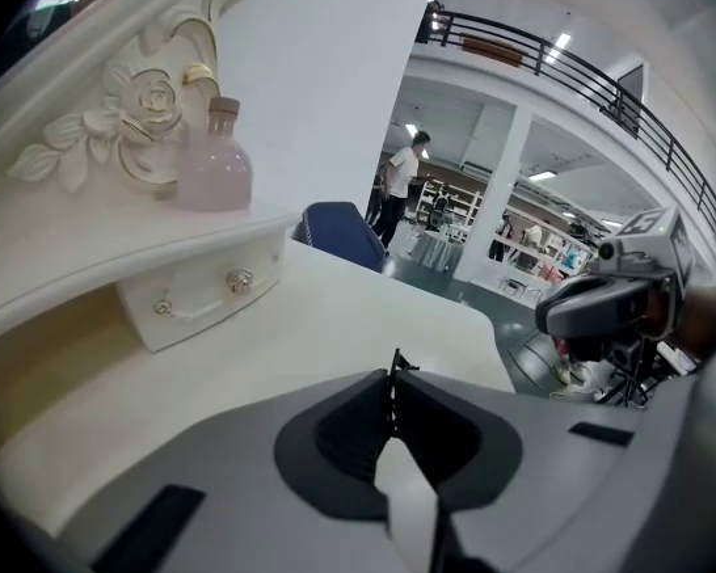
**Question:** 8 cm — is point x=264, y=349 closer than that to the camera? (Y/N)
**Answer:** N

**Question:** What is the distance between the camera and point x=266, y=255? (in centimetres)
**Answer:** 20.4 cm

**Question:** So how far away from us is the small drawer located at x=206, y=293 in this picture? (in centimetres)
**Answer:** 15.1 cm

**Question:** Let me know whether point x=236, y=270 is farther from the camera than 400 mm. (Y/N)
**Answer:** N

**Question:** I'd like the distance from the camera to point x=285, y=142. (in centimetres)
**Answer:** 31.8 cm

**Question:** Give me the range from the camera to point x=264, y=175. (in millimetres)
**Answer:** 320 mm

